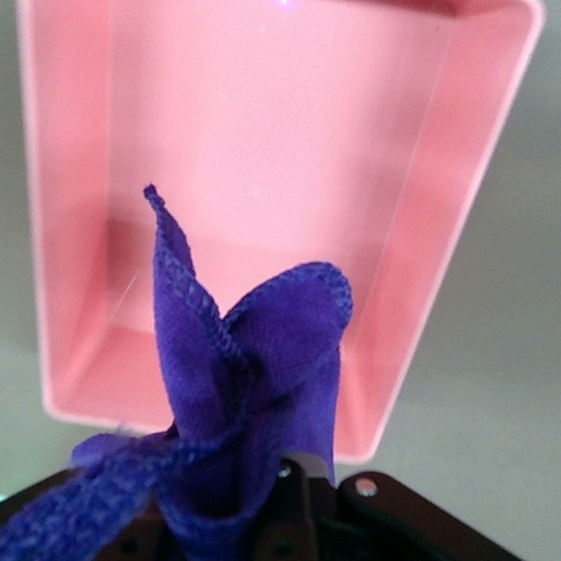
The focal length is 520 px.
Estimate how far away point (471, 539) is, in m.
0.094
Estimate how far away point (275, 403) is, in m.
0.151
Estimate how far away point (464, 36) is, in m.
0.316
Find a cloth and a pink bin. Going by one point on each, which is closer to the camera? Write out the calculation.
Cloth: at (252, 373), depth ≈ 15.6 cm
Pink bin: at (312, 100), depth ≈ 35.4 cm
Comparison: 15.6 < 35.4
Closer to the camera: cloth
